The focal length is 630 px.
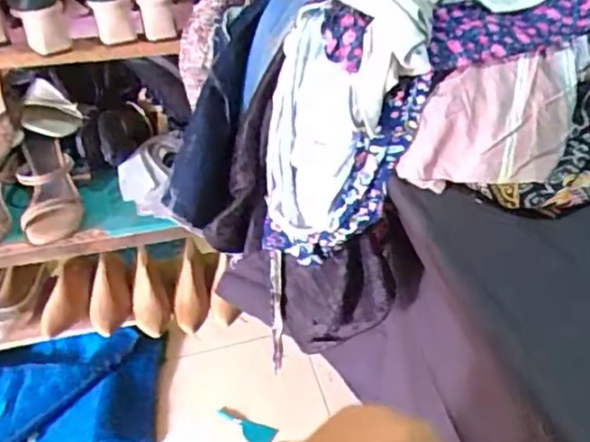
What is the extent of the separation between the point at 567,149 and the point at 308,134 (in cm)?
28.2

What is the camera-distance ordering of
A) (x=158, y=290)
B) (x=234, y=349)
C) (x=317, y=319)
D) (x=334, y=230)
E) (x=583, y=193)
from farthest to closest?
(x=234, y=349) > (x=158, y=290) > (x=317, y=319) > (x=334, y=230) > (x=583, y=193)

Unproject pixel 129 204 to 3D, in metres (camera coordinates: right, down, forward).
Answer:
(-0.260, -0.026, 1.015)

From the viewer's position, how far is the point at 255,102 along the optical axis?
0.790 metres

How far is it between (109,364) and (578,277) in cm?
114.9

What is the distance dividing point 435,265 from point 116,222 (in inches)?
21.92

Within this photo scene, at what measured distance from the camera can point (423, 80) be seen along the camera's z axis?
0.655m

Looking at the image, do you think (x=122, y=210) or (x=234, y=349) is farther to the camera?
(x=234, y=349)

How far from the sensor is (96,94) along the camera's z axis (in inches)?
44.42

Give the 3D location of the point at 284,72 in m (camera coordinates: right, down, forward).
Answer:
(-0.011, -0.173, 0.728)

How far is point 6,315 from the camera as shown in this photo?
4.340ft

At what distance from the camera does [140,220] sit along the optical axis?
100.5cm

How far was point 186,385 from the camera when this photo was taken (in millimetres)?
1620

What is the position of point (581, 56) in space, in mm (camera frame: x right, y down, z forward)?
(322, -186, 679)

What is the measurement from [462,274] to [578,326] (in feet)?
0.410

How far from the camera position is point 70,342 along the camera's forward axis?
1.462 meters

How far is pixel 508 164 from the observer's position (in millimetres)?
639

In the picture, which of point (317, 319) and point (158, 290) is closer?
point (317, 319)

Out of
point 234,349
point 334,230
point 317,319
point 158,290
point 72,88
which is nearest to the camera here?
point 334,230

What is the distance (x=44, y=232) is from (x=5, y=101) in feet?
0.867

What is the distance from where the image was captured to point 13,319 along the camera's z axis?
133.1cm

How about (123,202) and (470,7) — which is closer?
(470,7)

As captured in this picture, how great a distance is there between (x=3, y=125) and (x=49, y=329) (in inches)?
19.10
